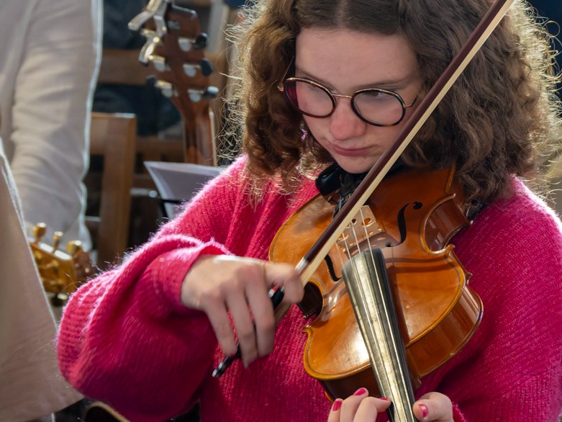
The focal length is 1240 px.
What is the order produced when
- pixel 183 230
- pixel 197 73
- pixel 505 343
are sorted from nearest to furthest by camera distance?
pixel 505 343, pixel 183 230, pixel 197 73

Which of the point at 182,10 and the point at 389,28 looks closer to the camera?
the point at 389,28

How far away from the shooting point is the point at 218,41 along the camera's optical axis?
12.2 feet

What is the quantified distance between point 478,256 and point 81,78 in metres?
1.73

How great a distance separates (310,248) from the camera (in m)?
1.40

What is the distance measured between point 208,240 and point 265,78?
0.22 m

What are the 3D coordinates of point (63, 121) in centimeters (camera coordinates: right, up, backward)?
(-50, 20, -285)

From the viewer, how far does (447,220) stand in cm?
138

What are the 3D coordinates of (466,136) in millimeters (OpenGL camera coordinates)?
(211, 85, -1408)

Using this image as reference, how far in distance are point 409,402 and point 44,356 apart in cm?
67

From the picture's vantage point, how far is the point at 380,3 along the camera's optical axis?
54.9 inches

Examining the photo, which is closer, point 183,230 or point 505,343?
point 505,343

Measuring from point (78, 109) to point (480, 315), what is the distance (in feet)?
5.83

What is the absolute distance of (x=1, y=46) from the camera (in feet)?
9.68

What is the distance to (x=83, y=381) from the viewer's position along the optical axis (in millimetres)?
1486

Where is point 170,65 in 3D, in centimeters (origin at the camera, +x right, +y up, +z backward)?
(-23, 30, -262)

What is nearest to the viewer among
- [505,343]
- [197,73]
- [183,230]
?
[505,343]

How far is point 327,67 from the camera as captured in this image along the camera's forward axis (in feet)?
4.56

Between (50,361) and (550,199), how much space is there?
1.40m

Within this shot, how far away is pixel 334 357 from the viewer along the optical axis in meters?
1.27

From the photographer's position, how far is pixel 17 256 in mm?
1668

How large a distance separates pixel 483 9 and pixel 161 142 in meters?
2.06
